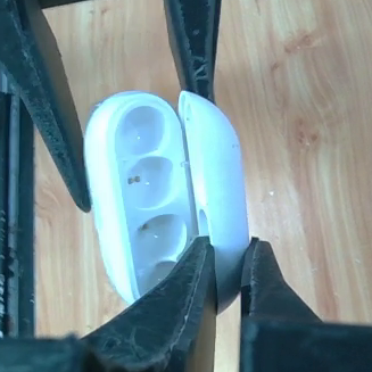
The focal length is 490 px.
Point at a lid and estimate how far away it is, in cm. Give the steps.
Location: (216, 168)
Endpoints: (197, 202), (244, 194)
Apparent span = √((244 - 197)² + (202 - 194)²) = 48 px
Actual span ≈ 1.3 cm
Depth = focal length × actual span / apparent span = 490 × 1.3 / 48 = 13.3 cm
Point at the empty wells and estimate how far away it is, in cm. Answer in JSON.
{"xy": [142, 179], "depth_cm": 13.2}
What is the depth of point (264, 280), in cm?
10.6
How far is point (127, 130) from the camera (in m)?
0.127
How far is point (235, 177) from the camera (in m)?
0.132
